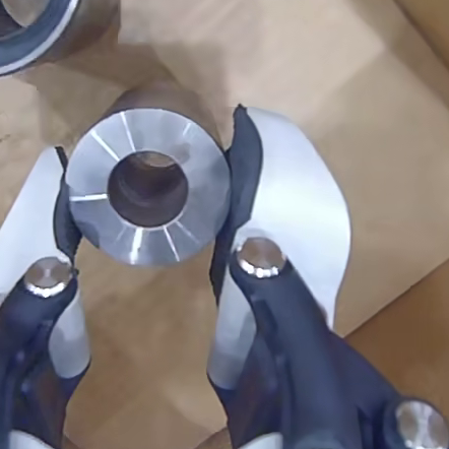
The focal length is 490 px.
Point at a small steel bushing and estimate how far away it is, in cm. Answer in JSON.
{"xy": [103, 219], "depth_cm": 10.5}
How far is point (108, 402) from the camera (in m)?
0.204
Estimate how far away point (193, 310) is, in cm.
19.3
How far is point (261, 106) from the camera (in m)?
0.174
